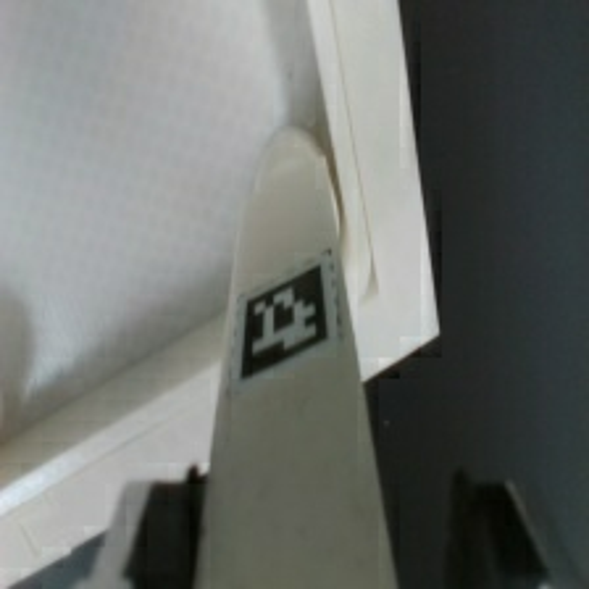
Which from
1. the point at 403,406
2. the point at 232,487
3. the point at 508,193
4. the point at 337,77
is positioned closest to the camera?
the point at 232,487

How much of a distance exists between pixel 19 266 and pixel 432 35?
18.2cm

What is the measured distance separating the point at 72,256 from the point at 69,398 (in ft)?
0.140

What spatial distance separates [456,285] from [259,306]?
0.427 ft

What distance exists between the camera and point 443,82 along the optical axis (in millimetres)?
171

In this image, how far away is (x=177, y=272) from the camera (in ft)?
0.606

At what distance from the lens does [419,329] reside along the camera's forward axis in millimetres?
168

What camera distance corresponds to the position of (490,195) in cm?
18.6

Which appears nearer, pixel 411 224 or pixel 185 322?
pixel 411 224

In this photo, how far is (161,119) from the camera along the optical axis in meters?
0.168

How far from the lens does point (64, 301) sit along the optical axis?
0.609 feet

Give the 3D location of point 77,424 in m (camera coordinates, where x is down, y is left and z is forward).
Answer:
(0.034, 0.098, 0.186)

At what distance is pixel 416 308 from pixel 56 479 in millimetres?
158

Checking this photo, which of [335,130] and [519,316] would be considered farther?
[519,316]

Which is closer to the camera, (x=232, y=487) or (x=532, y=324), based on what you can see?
(x=232, y=487)

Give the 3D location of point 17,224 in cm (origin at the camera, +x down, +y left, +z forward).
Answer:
(-1.5, 11.9, 17.6)

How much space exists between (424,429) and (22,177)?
0.648 ft

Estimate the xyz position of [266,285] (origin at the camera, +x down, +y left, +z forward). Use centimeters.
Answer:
(-0.1, 0.8, 10.1)

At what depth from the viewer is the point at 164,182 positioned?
17.4 cm

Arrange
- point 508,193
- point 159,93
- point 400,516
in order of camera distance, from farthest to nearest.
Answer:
point 400,516
point 508,193
point 159,93

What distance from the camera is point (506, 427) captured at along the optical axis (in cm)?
22.0

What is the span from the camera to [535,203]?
0.188m

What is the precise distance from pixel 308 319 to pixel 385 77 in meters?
0.074
